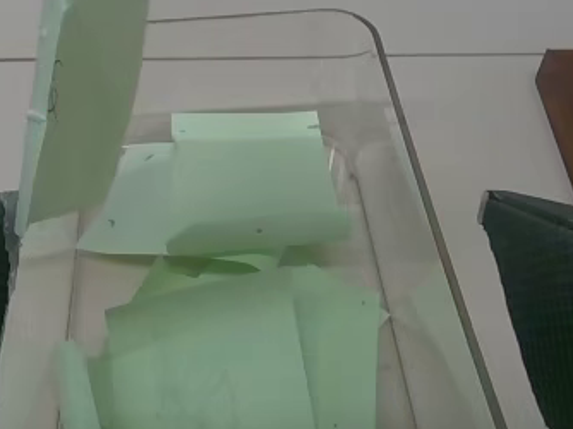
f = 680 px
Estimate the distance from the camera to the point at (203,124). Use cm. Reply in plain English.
About 23.5 cm.
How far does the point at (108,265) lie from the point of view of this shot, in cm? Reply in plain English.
Its depth is about 20.7 cm.
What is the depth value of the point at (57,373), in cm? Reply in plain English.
Somewhere near 18.3 cm.
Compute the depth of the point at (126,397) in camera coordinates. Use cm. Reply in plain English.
It's 18.1 cm away.
